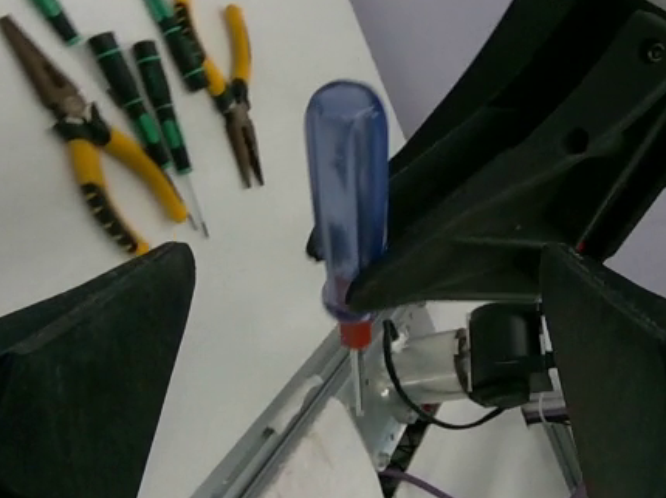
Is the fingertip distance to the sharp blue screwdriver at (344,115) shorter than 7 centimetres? Yes.
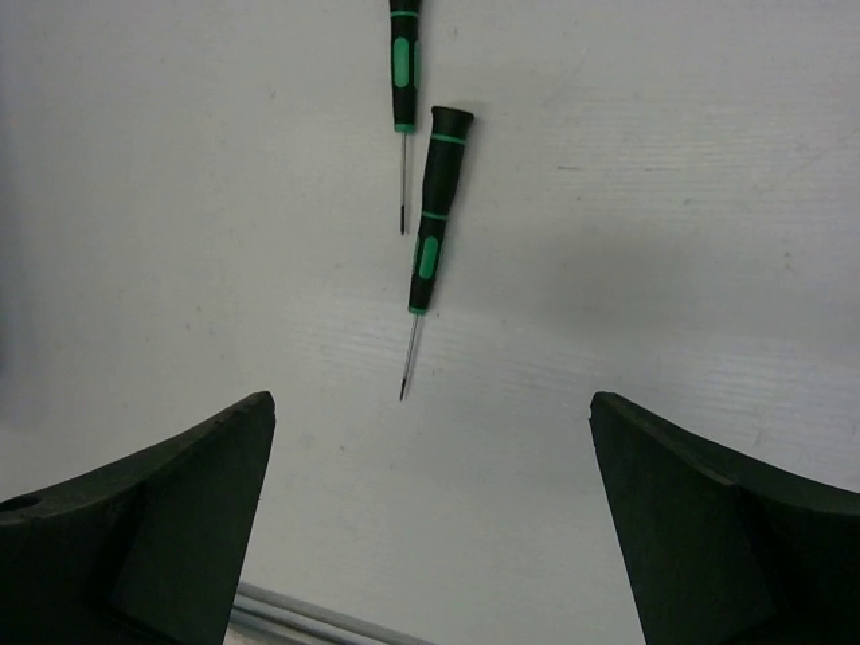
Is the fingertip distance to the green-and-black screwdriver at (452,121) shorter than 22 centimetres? Yes.
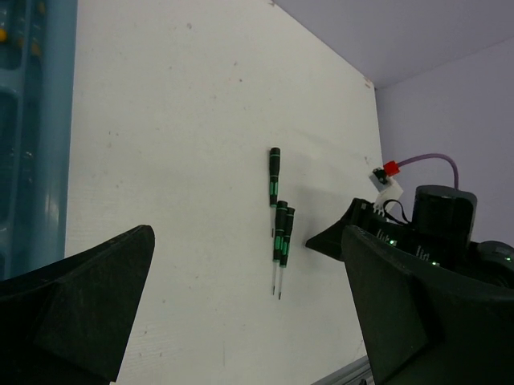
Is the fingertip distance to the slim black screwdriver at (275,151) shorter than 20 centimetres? No.
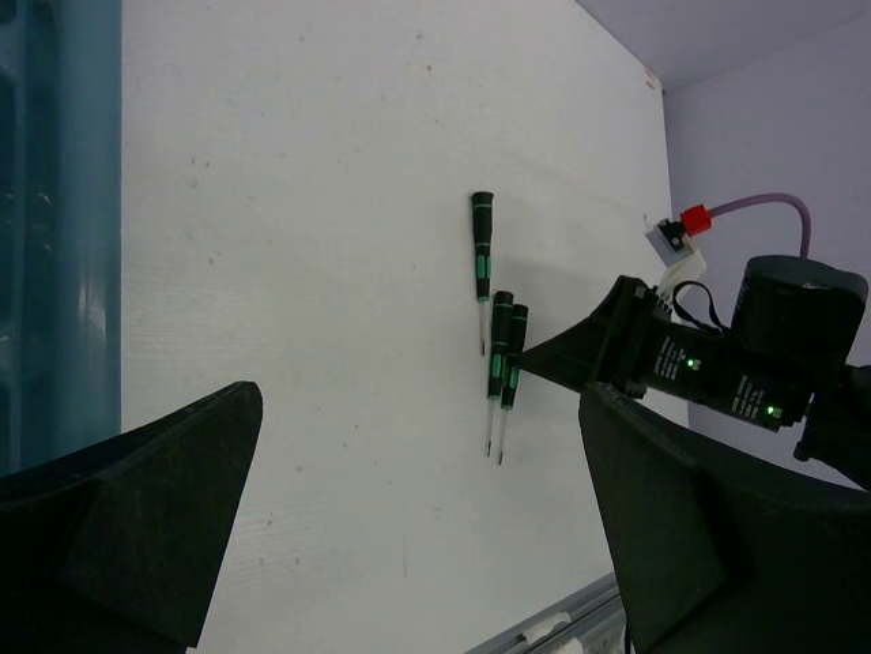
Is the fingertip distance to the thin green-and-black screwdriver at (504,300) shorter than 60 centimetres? Yes.
